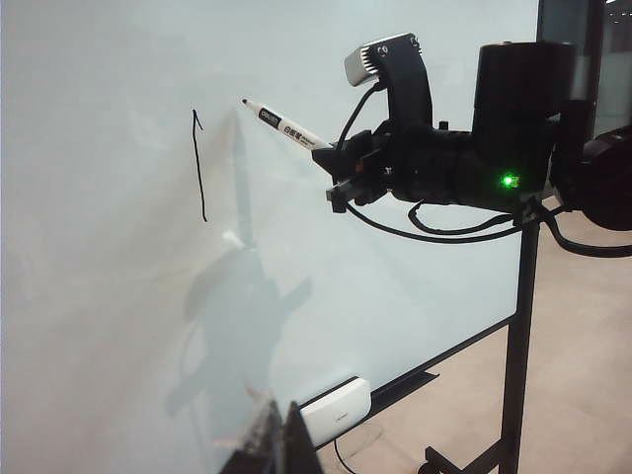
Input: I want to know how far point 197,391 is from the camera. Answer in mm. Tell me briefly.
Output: The range from the camera to point 197,391 is 545mm.
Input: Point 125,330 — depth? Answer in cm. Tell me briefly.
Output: The distance from the camera to point 125,330 is 47.8cm.
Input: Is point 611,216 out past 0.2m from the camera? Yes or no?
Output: Yes.
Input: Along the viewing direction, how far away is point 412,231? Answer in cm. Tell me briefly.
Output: Point 412,231 sits 69.6cm from the camera.
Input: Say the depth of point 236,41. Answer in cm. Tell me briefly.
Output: The z-distance from the camera to point 236,41 is 47.2cm.
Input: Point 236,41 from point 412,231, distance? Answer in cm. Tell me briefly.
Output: Straight-line distance, point 236,41 to point 412,231: 37.5cm.
